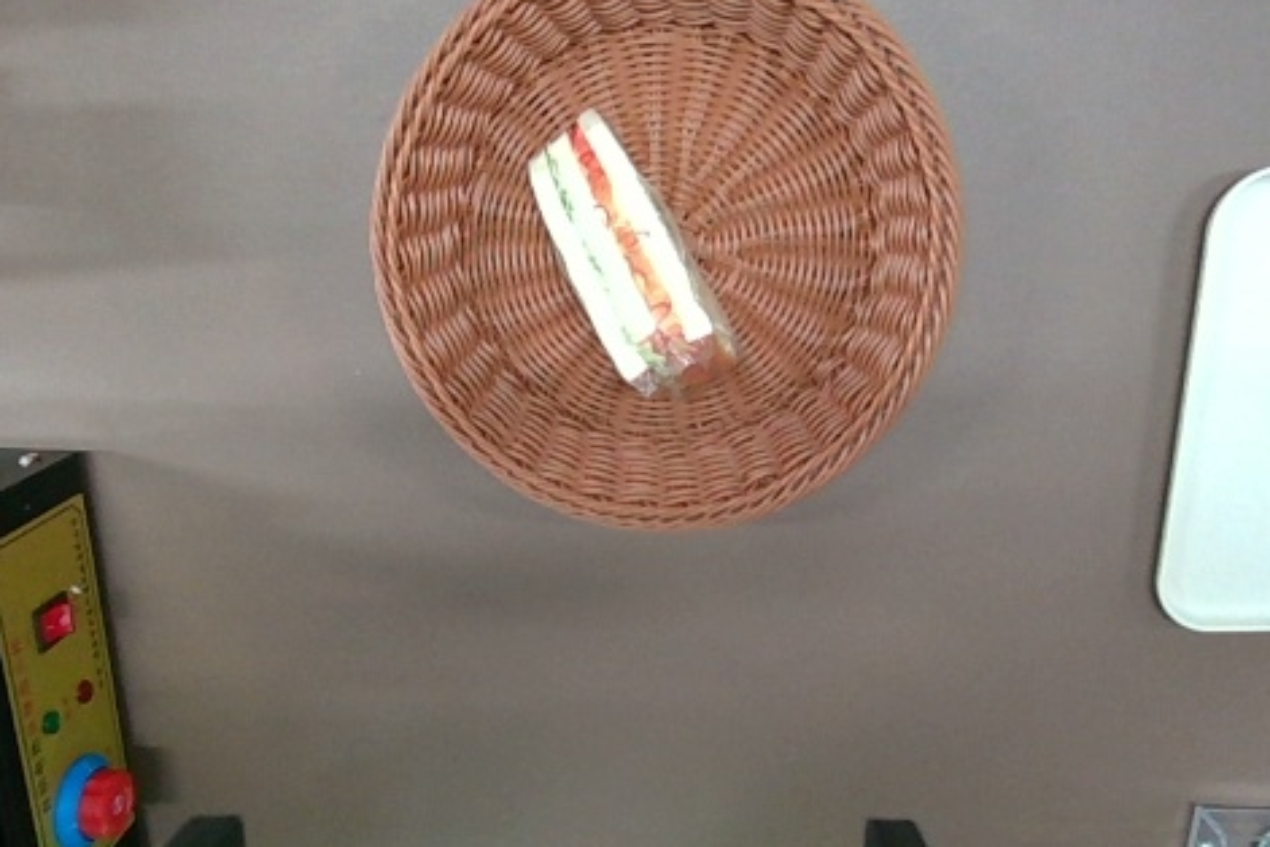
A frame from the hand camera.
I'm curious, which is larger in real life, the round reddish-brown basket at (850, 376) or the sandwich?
round reddish-brown basket
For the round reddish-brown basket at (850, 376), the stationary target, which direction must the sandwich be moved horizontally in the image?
right
